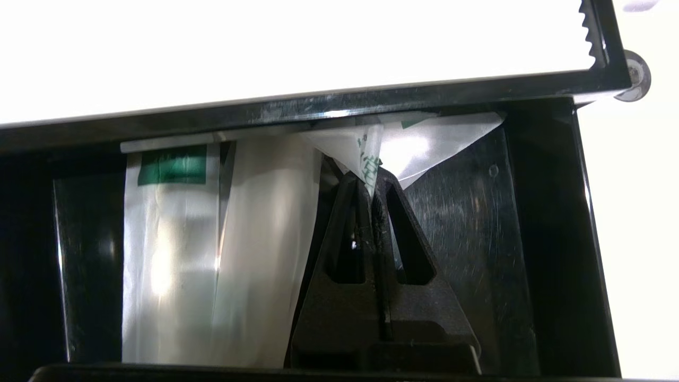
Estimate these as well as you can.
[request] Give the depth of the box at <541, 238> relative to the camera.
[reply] 14.5 centimetres
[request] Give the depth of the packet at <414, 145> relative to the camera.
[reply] 12.9 centimetres
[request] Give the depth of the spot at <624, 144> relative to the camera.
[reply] 33.7 centimetres
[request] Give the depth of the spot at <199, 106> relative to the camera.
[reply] 9.7 centimetres
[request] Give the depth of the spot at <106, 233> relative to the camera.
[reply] 14.2 centimetres
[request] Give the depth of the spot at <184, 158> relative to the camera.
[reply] 12.9 centimetres
